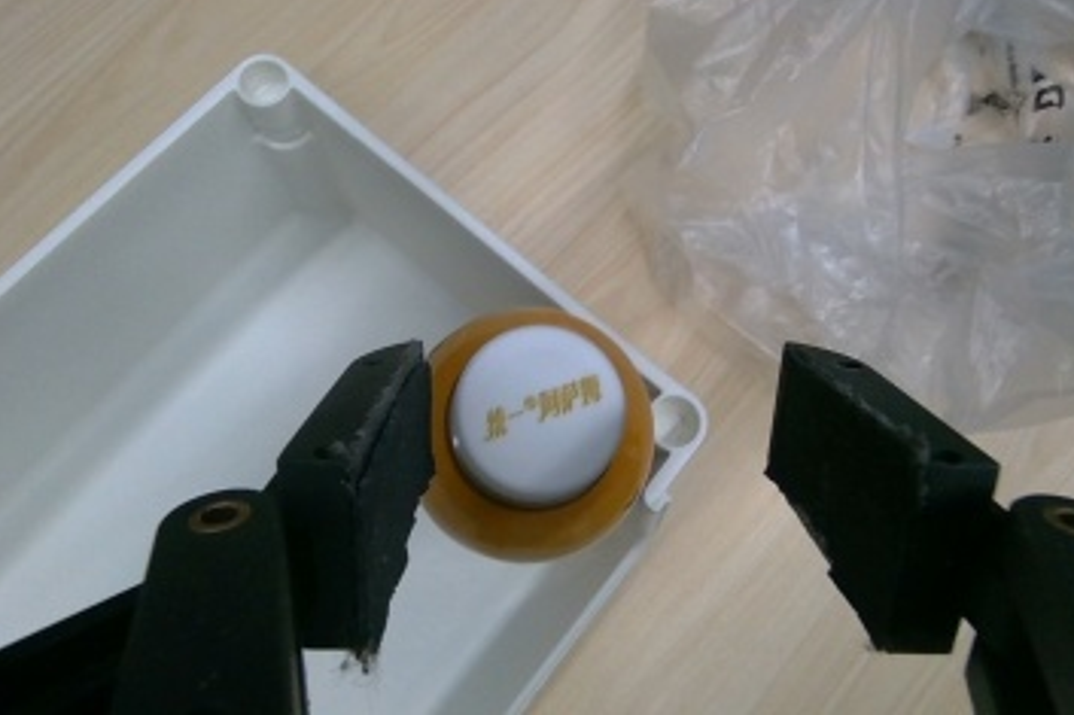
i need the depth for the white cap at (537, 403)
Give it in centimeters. approx. 11.1 centimeters
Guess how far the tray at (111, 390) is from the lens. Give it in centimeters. approx. 26.5 centimeters
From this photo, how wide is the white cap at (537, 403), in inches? approx. 1.2 inches
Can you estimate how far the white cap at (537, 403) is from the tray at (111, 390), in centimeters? approx. 23.2 centimeters
